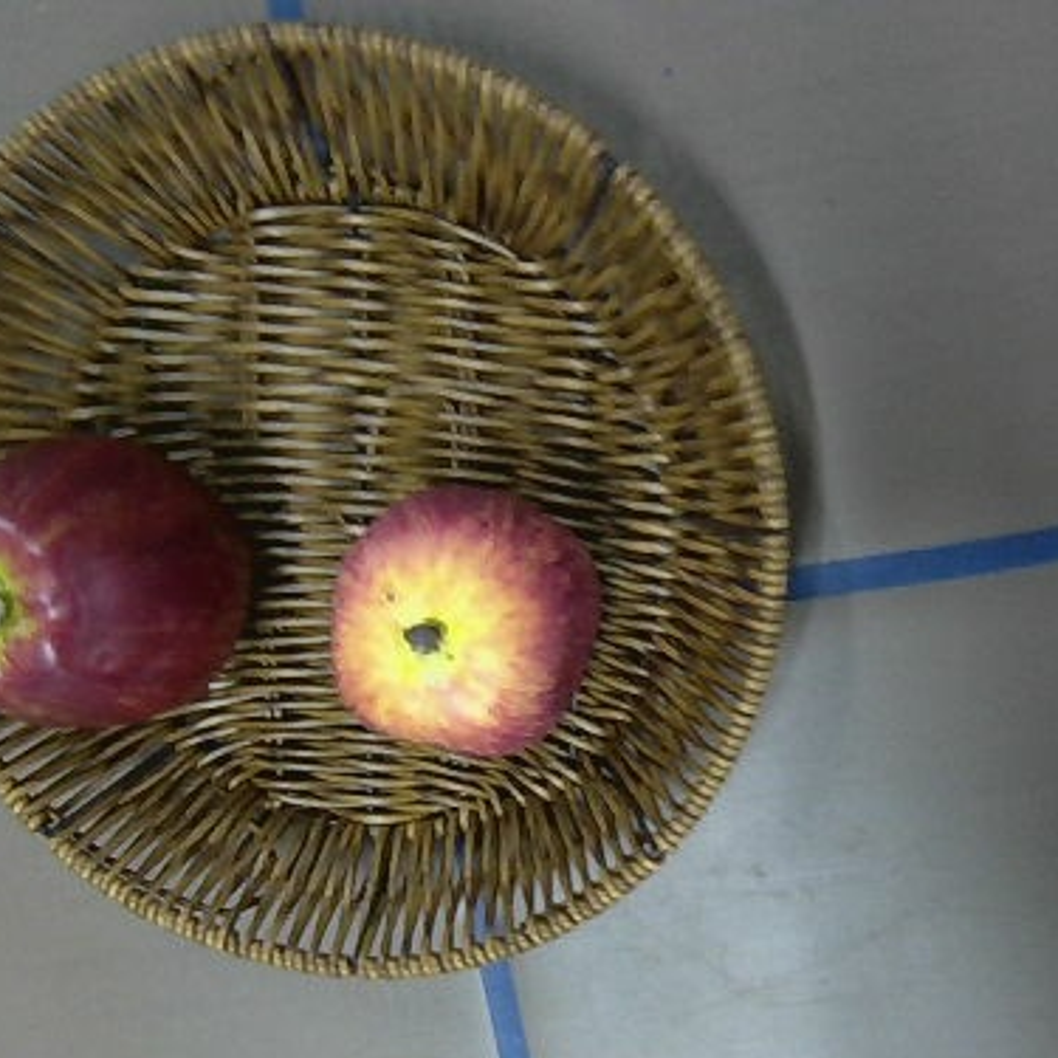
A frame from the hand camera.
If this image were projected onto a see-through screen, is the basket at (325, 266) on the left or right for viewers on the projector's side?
left
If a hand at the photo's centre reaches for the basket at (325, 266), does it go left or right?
left
